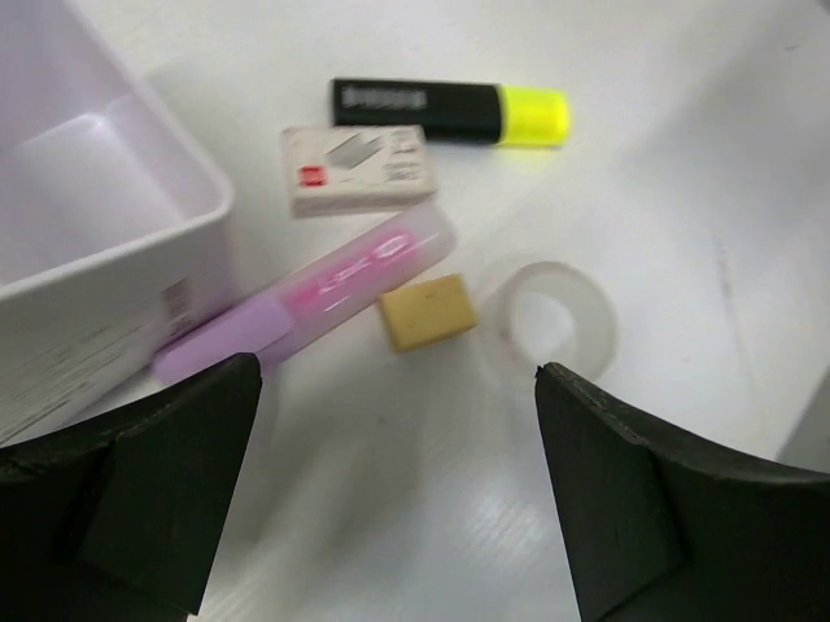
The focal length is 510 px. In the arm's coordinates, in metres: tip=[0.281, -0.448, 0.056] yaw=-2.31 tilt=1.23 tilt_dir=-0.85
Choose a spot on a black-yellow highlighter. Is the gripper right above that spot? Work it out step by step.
Black-yellow highlighter: at (454, 110)
Spot straight below the gripper: (368, 395)
Gap right in the image ≈ 0.029 m
Gap up in the image ≈ 0.118 m
Image right, in the arm's axes = (cos(yaw), sin(yaw)) = (cos(-2.31), sin(-2.31)) = (-0.674, -0.739)
Image up, in the arm's axes = (-sin(yaw), cos(yaw)) = (0.739, -0.674)
Move = gap right * image right + gap up * image up = 0.029 * (-0.674, -0.739) + 0.118 * (0.739, -0.674) = (0.068, -0.101) m
Goal = tip + move = (0.281, -0.448) + (0.068, -0.101) = (0.349, -0.549) m
Length of the move = sqrt(0.068^2 + (-0.101)^2) = 0.122 m
Lined up (within 0.02 m)? 0.122 >= 0.02, so no
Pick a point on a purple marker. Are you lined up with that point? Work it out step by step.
Purple marker: at (315, 298)
Spot straight below the gripper: (368, 395)
Gap right in the image ≈ -0.022 m
Gap up in the image ≈ 0.031 m
Image right, in the arm's axes = (cos(yaw), sin(yaw)) = (cos(-2.31), sin(-2.31)) = (-0.674, -0.739)
Image up, in the arm's axes = (-sin(yaw), cos(yaw)) = (0.739, -0.674)
Move = gap right * image right + gap up * image up = -0.022 * (-0.674, -0.739) + 0.031 * (0.739, -0.674) = (0.038, -0.005) m
Goal = tip + move = (0.281, -0.448) + (0.038, -0.005) = (0.319, -0.453) m
Length of the move = sqrt(0.038^2 + (-0.005)^2) = 0.038 m
Lined up (within 0.02 m)? 0.038 >= 0.02, so no
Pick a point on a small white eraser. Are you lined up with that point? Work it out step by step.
Small white eraser: at (344, 169)
Spot straight below the gripper: (368, 395)
Gap right in the image ≈ -0.015 m
Gap up in the image ≈ 0.082 m
Image right, in the arm's axes = (cos(yaw), sin(yaw)) = (cos(-2.31), sin(-2.31)) = (-0.674, -0.739)
Image up, in the arm's axes = (-sin(yaw), cos(yaw)) = (0.739, -0.674)
Move = gap right * image right + gap up * image up = -0.015 * (-0.674, -0.739) + 0.082 * (0.739, -0.674) = (0.071, -0.044) m
Goal = tip + move = (0.281, -0.448) + (0.071, -0.044) = (0.352, -0.492) m
Length of the move = sqrt(0.071^2 + (-0.044)^2) = 0.084 m
Lined up (within 0.02 m)? 0.084 >= 0.02, so no
